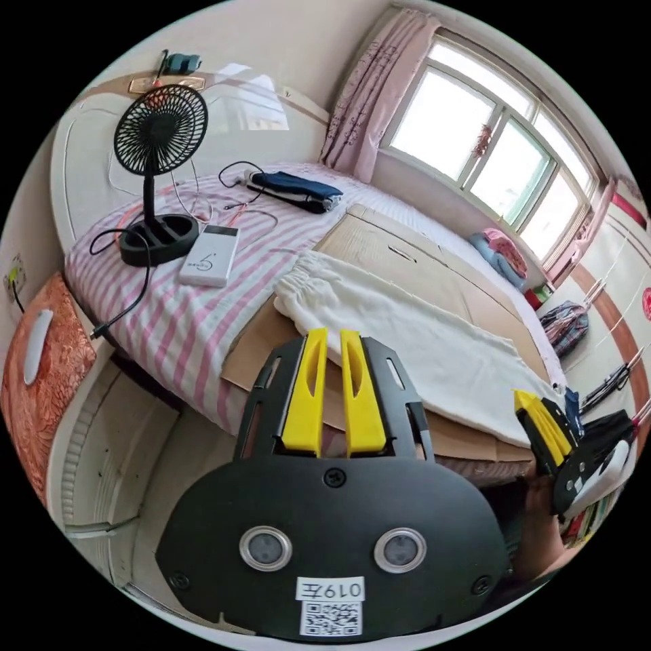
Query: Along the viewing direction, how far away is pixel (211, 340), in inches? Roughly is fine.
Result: 12 in
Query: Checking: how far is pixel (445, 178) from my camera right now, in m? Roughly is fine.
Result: 2.00 m
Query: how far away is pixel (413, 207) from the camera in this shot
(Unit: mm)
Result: 2178 mm
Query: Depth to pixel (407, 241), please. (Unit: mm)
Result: 969 mm
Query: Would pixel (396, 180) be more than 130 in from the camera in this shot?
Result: no
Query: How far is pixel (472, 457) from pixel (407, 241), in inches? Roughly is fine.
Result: 41 in
